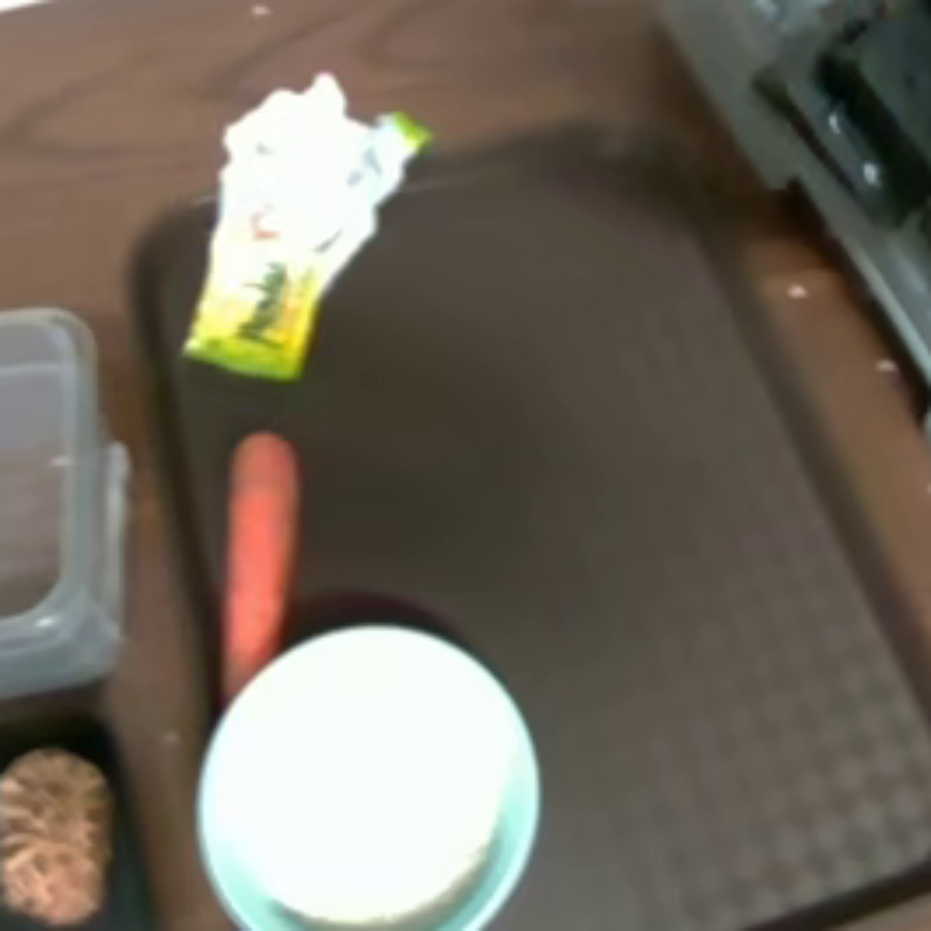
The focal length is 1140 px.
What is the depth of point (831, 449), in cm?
53.9
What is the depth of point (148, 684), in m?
0.470
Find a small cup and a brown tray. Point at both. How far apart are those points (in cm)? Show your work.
Small cup: at (379, 722), depth ~ 44.1 cm
Brown tray: at (572, 488), depth ~ 52.2 cm
Difference in the image plane ~ 11.4 cm
Depth difference = 52.2 - 44.1 = 8.1 cm
Total distance = sqrt(difference in the image plane**2 + depth difference**2) = sqrt(11.4**2 + 8.1**2) = 14.0 cm
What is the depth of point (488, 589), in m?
0.496
